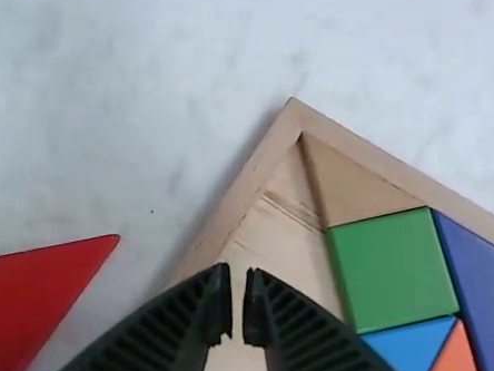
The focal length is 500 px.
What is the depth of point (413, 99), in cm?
18.0
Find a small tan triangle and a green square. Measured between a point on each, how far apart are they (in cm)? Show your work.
Small tan triangle: at (351, 193), depth ≈ 16.5 cm
Green square: at (387, 260), depth ≈ 15.9 cm
Difference in the image plane ≈ 2.4 cm
Depth difference = 16.5 - 15.9 = 0.6 cm
Distance = sqrt(difference in the image plane^2 + depth difference^2) = sqrt(2.4^2 + 0.6^2) = 2.5 cm
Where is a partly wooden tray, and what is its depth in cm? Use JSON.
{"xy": [266, 223], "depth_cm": 16.7}
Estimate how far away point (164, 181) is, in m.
0.171
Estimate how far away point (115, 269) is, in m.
0.164
